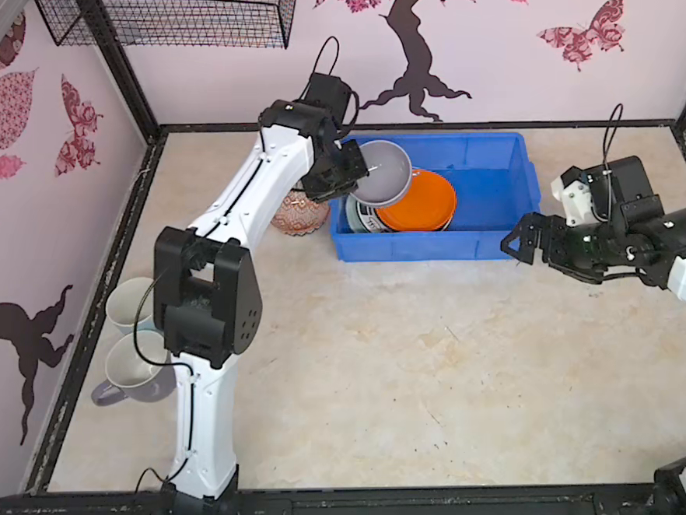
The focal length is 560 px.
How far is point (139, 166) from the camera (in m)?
1.228
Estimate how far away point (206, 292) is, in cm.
57.6
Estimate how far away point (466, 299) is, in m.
0.979
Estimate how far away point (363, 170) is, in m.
0.845
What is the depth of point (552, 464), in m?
0.811
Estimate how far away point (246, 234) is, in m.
0.564
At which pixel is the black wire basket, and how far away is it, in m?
(86, 1), 0.977 m
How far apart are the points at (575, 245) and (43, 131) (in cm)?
78.9
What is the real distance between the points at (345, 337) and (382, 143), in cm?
32.8
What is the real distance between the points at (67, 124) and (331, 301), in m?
0.551
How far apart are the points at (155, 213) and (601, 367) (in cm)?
85.0
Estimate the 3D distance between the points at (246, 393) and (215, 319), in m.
0.396
